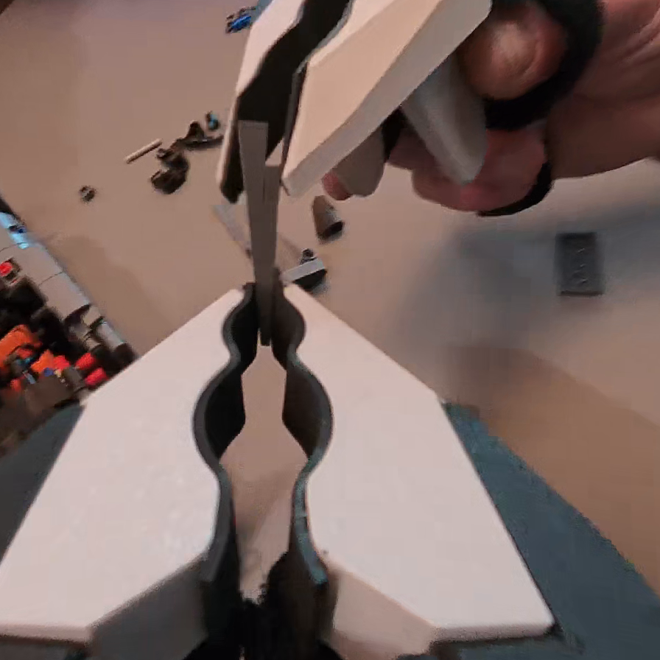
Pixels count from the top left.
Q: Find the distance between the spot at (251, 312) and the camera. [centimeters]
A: 12.5 cm
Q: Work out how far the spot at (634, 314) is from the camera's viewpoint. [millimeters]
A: 265 mm
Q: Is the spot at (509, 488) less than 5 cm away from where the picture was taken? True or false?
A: false
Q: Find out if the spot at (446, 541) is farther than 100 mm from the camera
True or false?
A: false
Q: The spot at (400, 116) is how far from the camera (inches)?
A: 7.9 in
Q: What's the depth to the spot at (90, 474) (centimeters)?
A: 7.8 cm
